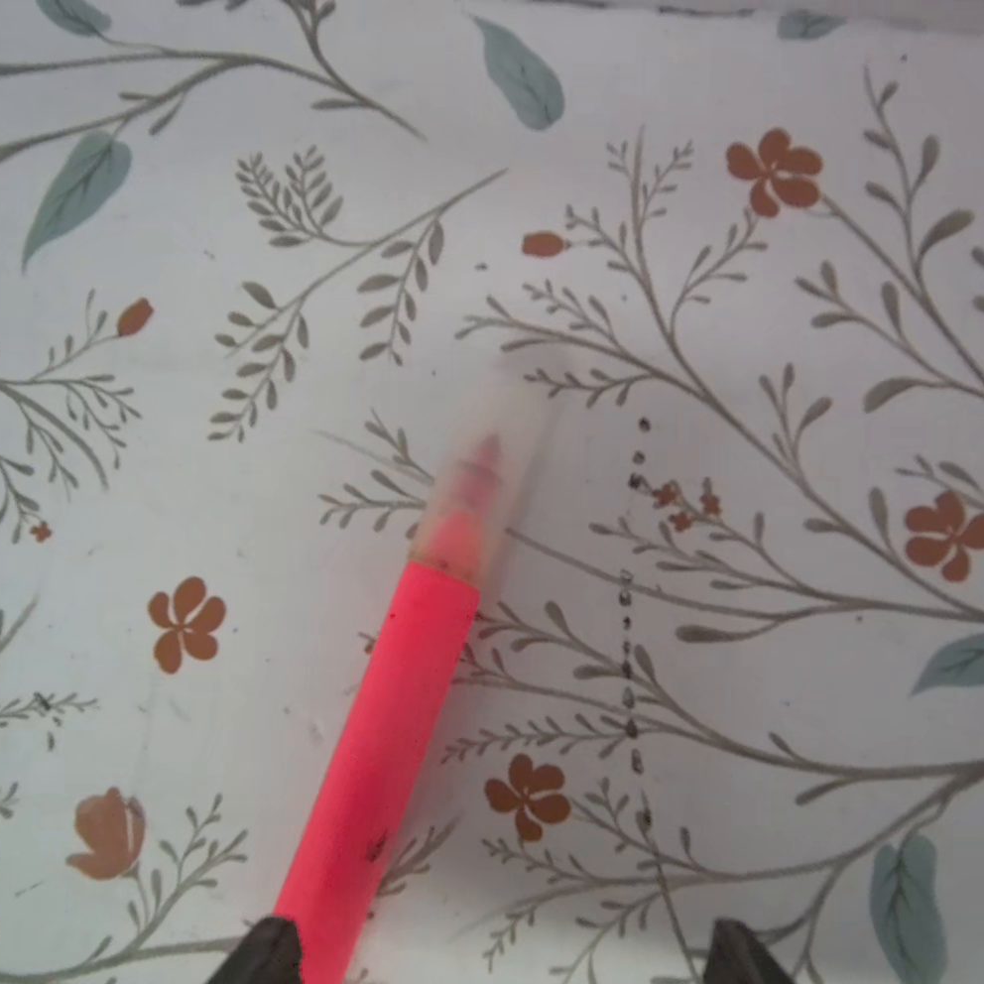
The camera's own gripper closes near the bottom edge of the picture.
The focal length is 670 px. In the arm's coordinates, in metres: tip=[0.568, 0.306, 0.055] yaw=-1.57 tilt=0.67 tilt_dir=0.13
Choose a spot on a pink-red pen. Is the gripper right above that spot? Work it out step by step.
Pink-red pen: pixel (381, 742)
Spot straight below the gripper: (510, 906)
Error right in the picture ≈ -0.022 m
Error up in the picture ≈ 0.027 m
Picture right, in the arm's axes = (cos(yaw), sin(yaw)) = (cos(-1.57), sin(-1.57)) = (0.001, -1.000)
Picture up, in the arm's axes = (-sin(yaw), cos(yaw)) = (1.000, 0.001)
Move = error right × picture right + error up × picture up = -0.022 × (0.001, -1.000) + 0.027 × (1.000, 0.001) = (0.027, 0.022) m
Goal = tip + move = (0.568, 0.306) + (0.027, 0.022) = (0.595, 0.328) m
Distance to move = √(0.027² + 0.022²) = 0.035 m
Lined up (within 0.02 m)? 0.035 ≥ 0.02, so no
